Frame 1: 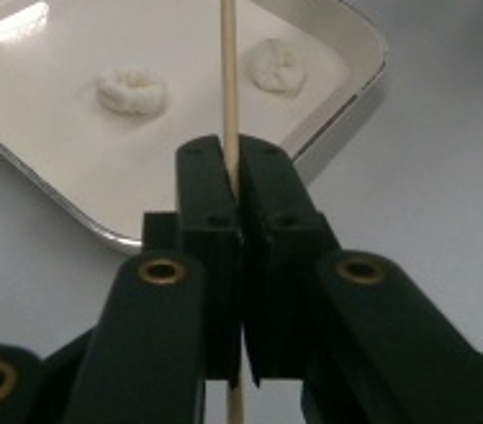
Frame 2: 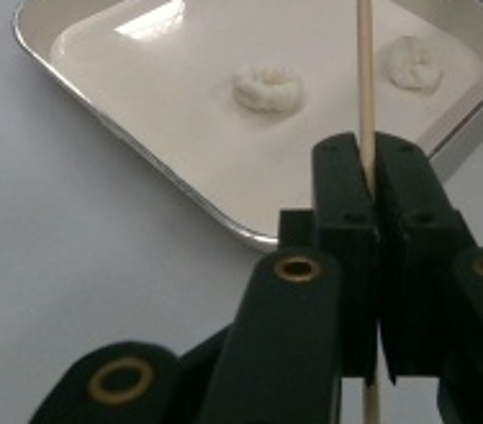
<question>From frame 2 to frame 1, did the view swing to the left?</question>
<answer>no</answer>
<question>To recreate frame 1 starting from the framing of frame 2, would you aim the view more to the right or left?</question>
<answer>right</answer>
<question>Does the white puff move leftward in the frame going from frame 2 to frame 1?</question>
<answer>yes</answer>
